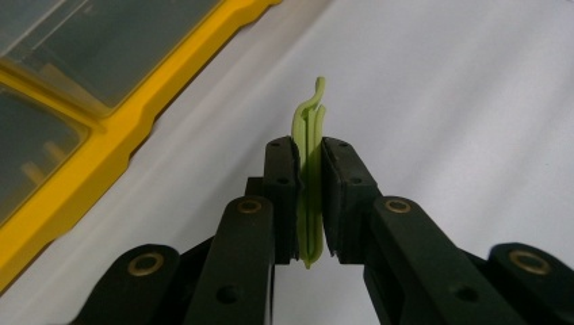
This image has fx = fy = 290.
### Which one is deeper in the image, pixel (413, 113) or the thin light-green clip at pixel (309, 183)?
That's pixel (413, 113).

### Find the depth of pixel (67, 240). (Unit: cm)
It's roughly 16.3 cm from the lens.

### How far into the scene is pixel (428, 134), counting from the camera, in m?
Roughly 0.171 m from the viewpoint.

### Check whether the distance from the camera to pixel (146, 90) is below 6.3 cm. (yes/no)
No.

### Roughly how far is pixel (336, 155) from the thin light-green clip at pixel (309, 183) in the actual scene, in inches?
It's about 0.6 in.

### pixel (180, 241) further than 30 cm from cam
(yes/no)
No.

